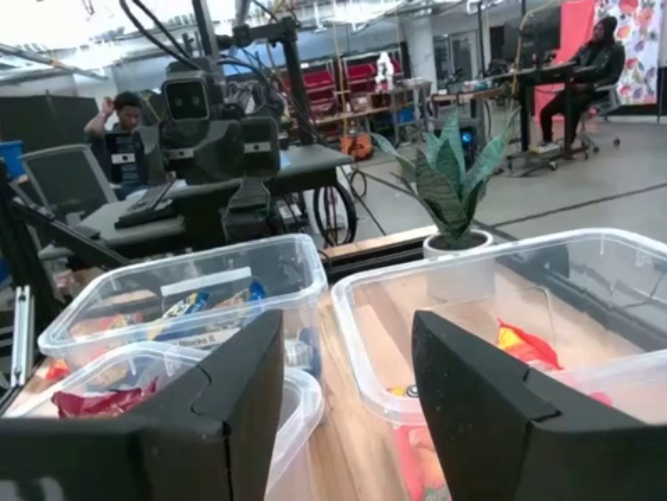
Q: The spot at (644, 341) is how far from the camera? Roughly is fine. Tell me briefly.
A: Roughly 0.4 m.
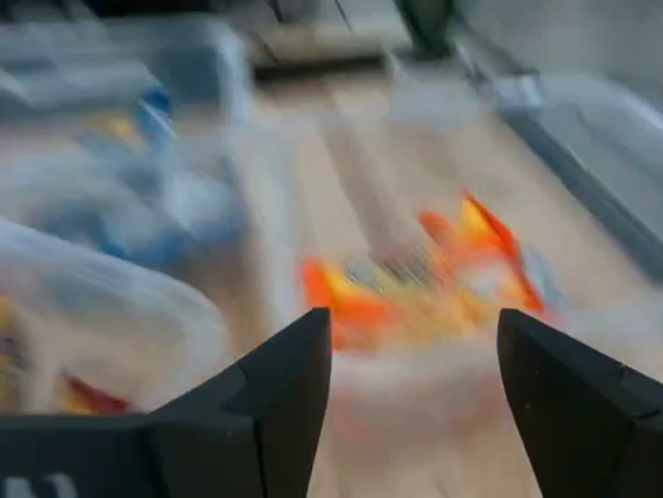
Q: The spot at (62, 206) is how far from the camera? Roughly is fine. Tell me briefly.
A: Roughly 0.3 m.
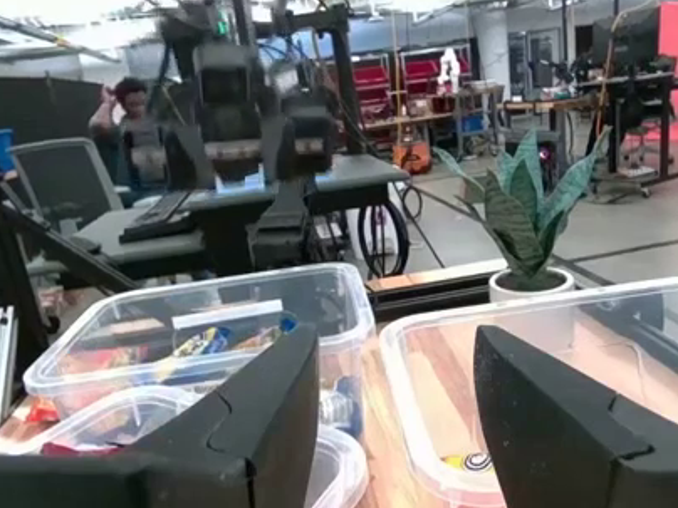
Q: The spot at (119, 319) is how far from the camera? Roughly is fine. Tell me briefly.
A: Roughly 0.5 m.
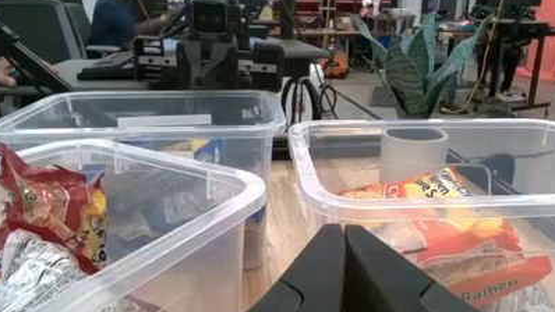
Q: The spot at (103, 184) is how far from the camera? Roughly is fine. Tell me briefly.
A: Roughly 0.3 m.
